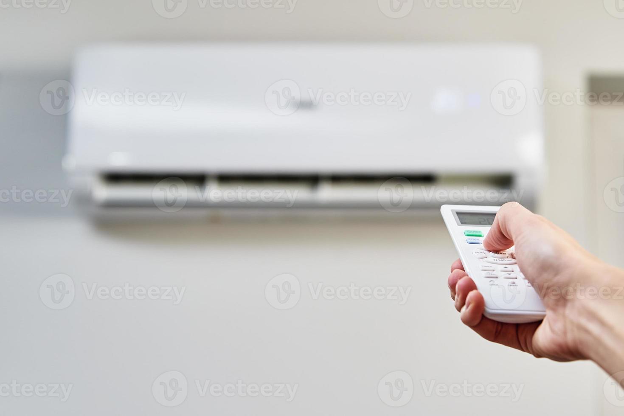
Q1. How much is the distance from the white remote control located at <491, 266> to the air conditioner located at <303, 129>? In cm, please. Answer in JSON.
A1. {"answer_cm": 43.4}

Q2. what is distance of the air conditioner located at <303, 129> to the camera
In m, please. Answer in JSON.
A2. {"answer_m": 1.160}

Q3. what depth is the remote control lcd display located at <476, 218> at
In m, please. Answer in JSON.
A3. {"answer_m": 0.887}

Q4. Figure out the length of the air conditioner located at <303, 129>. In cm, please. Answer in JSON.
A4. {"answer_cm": 65.9}

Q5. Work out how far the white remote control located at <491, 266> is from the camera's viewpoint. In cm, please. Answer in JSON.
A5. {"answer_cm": 80.7}

